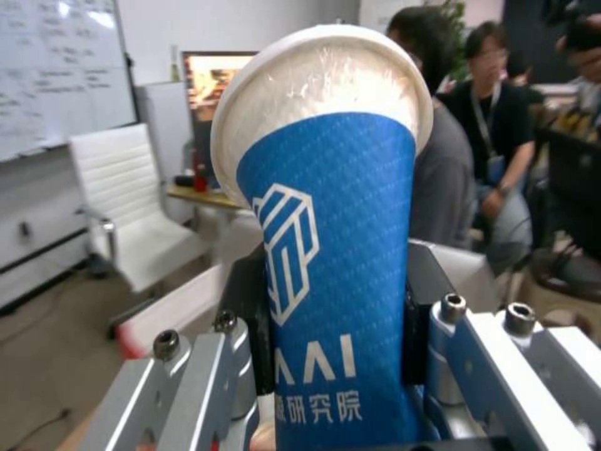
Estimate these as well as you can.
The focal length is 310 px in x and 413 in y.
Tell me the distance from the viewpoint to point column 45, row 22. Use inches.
The camera is 71.6 in from point column 45, row 22.
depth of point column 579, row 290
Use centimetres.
Around 118.1 cm.
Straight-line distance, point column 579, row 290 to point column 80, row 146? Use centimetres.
Looks like 229.9 cm.
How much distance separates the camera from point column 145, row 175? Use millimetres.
Point column 145, row 175 sits about 1844 mm away.
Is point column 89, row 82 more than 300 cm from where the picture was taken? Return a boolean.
False
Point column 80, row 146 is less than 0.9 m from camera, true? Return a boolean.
False
